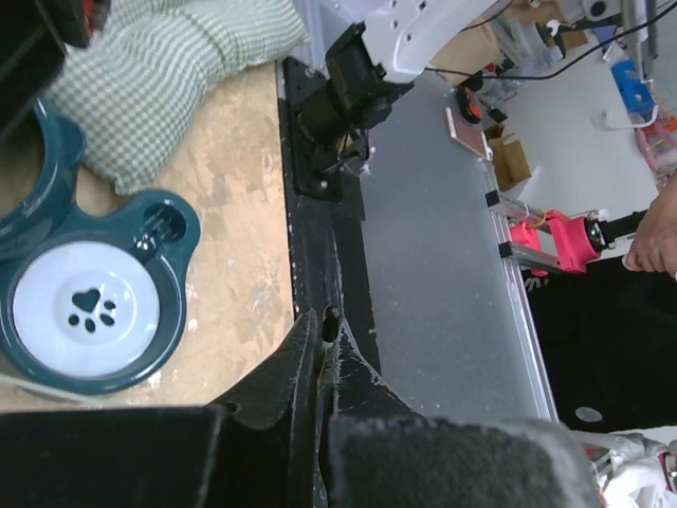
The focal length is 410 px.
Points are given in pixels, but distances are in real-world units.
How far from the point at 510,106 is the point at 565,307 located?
225.1 centimetres

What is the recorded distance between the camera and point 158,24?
0.351 metres

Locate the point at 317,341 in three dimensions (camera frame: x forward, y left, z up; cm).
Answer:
(11.5, 0.8, -2.3)

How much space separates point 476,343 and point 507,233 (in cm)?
32.4

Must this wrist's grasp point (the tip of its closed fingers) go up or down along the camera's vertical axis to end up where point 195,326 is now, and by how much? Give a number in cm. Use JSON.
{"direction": "down", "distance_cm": 3.4}

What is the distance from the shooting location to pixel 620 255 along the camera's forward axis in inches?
39.74

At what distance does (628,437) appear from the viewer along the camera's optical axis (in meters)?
0.865

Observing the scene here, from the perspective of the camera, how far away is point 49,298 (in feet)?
0.842

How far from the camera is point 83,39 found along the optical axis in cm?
13.1

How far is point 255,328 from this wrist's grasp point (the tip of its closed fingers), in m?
0.253

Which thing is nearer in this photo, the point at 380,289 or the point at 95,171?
the point at 95,171

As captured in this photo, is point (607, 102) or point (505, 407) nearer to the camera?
point (505, 407)

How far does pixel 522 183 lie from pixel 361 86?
253.7 centimetres

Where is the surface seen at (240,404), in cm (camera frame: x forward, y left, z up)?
(7.4, 1.9, -2.6)

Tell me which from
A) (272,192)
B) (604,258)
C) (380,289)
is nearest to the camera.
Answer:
(272,192)

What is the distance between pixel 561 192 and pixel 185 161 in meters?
2.602

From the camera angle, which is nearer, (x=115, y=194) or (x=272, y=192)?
(x=115, y=194)

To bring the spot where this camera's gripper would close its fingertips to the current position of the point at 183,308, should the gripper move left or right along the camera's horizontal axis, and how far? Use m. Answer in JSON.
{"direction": "left", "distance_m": 0.112}

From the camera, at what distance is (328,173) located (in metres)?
0.497

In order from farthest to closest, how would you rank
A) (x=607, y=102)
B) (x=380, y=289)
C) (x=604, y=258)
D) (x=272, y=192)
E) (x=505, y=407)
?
(x=607, y=102), (x=604, y=258), (x=505, y=407), (x=380, y=289), (x=272, y=192)

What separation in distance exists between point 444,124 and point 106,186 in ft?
2.174

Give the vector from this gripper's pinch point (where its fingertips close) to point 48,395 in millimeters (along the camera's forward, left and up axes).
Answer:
(101, 174, -60)

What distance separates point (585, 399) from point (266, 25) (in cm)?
100.2

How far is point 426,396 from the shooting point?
518 millimetres

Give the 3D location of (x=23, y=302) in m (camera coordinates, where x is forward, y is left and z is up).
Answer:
(0.245, 0.193, -0.027)

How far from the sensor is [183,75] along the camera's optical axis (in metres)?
0.342

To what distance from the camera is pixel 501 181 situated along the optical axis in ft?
8.753
